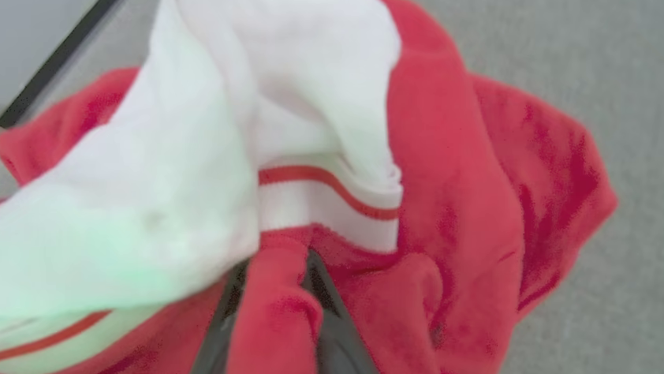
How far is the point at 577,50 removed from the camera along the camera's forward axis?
192 mm

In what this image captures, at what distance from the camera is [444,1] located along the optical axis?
0.205m

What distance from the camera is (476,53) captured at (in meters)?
0.192

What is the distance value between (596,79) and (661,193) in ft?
0.184

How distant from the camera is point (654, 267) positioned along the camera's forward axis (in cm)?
15.3

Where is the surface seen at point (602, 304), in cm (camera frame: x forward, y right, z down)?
(14.8, 9.7, 4.2)

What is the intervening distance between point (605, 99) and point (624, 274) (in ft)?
0.252

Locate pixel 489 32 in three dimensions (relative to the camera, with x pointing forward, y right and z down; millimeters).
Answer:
(197, 75, -74)

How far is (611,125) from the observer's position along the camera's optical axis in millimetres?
177

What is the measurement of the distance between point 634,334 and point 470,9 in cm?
15.6

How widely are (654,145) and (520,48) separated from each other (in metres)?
0.068

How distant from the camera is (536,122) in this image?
0.142m

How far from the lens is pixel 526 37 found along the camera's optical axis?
195 mm

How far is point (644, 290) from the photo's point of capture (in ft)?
0.492

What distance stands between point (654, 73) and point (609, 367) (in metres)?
0.132

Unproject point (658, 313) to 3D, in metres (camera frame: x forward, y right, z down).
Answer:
(0.147, 0.116, 0.045)

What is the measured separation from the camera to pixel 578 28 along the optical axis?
198mm

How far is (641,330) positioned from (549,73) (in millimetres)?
111
